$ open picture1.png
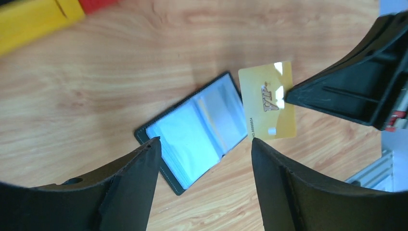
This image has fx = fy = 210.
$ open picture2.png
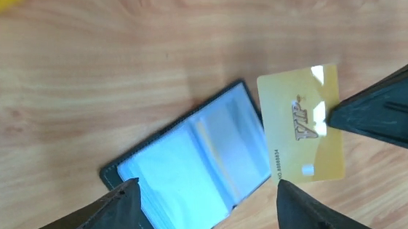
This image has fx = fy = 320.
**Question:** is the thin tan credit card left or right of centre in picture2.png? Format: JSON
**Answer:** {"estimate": "right"}

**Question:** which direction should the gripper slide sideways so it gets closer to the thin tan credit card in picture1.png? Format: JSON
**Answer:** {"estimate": "right"}

